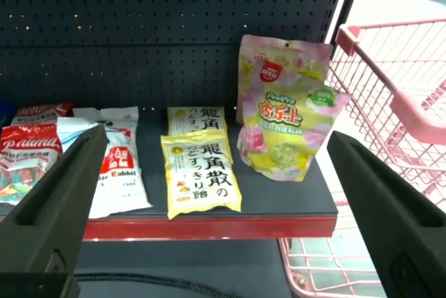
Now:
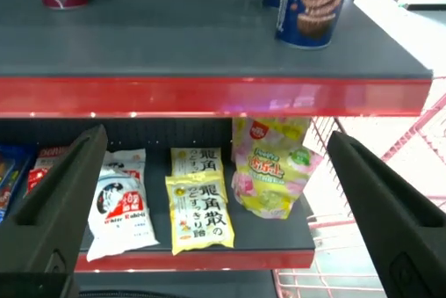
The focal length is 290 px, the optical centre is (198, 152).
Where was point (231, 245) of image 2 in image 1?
[238, 209]
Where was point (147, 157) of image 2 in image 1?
[141, 117]
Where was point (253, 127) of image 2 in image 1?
[263, 69]
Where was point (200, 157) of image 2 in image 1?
[201, 116]
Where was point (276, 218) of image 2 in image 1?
[290, 180]
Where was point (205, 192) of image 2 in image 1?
[206, 151]
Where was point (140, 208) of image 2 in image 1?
[129, 166]
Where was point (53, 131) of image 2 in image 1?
[31, 85]
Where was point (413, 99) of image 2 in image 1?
out of view
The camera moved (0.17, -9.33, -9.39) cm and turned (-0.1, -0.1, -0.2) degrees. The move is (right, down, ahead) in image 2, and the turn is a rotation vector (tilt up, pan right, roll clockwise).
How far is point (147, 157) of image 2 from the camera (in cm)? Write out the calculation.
In image 1: (141, 117)
Lens distortion: small
With the camera's turn undone = (141, 117) rotated by (0.1, 0.1, 0.2) degrees = (142, 116)
Shift in y = 116 - 157 = -41 px
Pixels from centre = 116 - 152 = -36 px
Depth = (focal length * move down - pixels from centre * move ahead) / shift = (290 * (-9.33) - (-36) * (-9.39)) / (-41) = (-2705.7 - 338.04) / (-41) = -3043.74 / (-41) = 74.2 cm
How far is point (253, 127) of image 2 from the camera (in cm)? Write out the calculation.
In image 1: (263, 69)
Lens distortion: small
With the camera's turn undone = (263, 69) rotated by (0.1, 0.1, 0.2) degrees = (264, 69)
Shift in y = 69 - 127 = -58 px
Pixels from centre = 69 - 152 = -83 px
Depth = (focal length * move down - pixels from centre * move ahead) / shift = (290 * (-9.33) - (-83) * (-9.39)) / (-58) = (-2705.7 - 779.37) / (-58) = -3485.07 / (-58) = 60.1 cm
